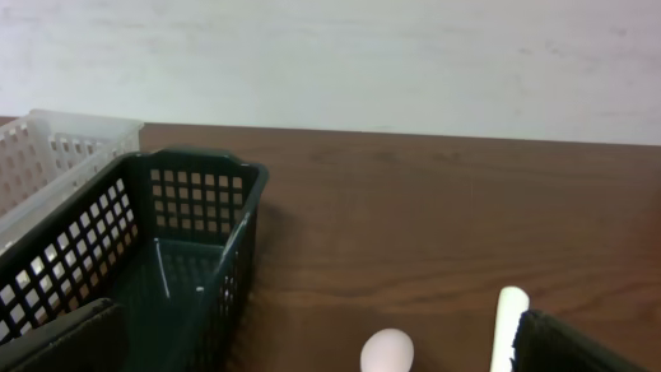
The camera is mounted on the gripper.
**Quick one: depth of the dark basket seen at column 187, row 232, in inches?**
The z-distance from the camera to the dark basket seen at column 187, row 232 is 14 in.

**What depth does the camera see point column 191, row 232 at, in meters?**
The distance from the camera to point column 191, row 232 is 0.37 m.

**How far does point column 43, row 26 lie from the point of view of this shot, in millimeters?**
Point column 43, row 26 sits 528 mm from the camera.

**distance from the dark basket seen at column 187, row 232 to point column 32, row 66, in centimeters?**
Taking depth into account, the dark basket seen at column 187, row 232 and point column 32, row 66 are 40 cm apart.

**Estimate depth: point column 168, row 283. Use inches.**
The z-distance from the camera to point column 168, row 283 is 13 in.

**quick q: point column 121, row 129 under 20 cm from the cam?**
nope

